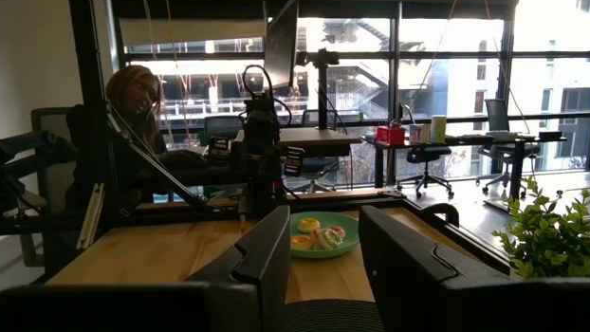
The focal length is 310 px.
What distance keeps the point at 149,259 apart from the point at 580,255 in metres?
0.613

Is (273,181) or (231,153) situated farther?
(273,181)

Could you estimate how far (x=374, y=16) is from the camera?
129.42 inches

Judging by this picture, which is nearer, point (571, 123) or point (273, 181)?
point (273, 181)

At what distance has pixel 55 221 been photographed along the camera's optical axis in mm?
716

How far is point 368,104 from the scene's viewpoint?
3.428m

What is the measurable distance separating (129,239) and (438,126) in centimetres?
232.9

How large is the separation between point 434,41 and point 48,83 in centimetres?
369.7

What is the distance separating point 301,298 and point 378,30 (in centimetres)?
344.3

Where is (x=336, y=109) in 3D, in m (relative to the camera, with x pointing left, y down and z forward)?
(-0.457, -0.624, 3.399)

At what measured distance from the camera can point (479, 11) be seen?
11.051ft

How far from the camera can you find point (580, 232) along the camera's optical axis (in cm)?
31.7

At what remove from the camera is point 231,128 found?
3.171 meters

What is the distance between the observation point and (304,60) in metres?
1.442

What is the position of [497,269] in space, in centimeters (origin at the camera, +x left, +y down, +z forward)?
(-32.1, 16.5, 47.8)

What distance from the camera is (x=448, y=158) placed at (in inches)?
136.79

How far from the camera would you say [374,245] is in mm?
89

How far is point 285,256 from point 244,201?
0.710 meters

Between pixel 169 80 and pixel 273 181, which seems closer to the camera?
pixel 273 181

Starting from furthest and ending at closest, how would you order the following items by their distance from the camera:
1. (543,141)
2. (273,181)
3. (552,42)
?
1. (552,42)
2. (543,141)
3. (273,181)

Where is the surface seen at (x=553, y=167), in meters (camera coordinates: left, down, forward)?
(-3.128, 0.018, 3.636)

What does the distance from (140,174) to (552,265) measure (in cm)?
80.1

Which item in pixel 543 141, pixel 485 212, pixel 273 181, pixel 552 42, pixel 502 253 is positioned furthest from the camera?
pixel 552 42
